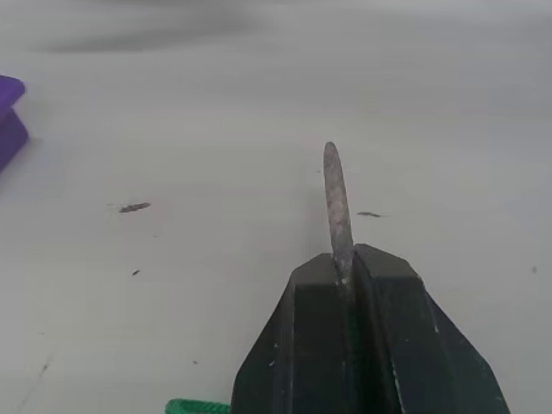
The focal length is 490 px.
Depth reading at the spot at pixel (189, 342)? Tell me briefly.
Answer:
The camera is 0.098 m from the spot at pixel (189, 342).
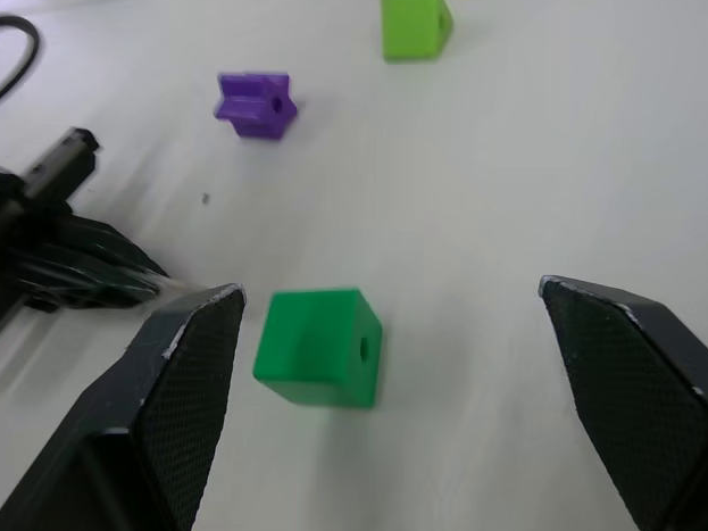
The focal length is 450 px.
Depth reading at the spot at pixel (434, 465)? Tell me briefly.
Answer:
The camera is 0.131 m from the spot at pixel (434, 465).
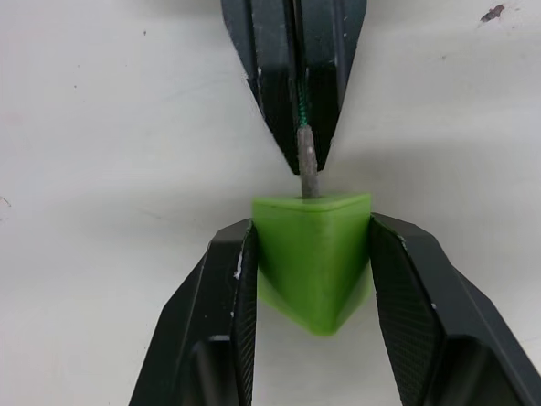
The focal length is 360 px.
Depth reading at the spot at pixel (295, 92)? Tell me briefly.
Answer:
The camera is 0.084 m from the spot at pixel (295, 92).
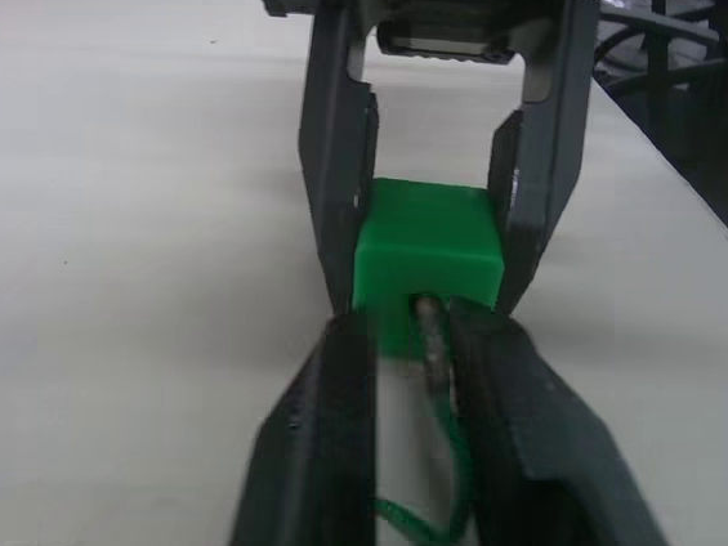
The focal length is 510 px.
Depth reading at the spot at pixel (380, 245)? Tell me briefly.
Answer:
The camera is 0.097 m from the spot at pixel (380, 245).
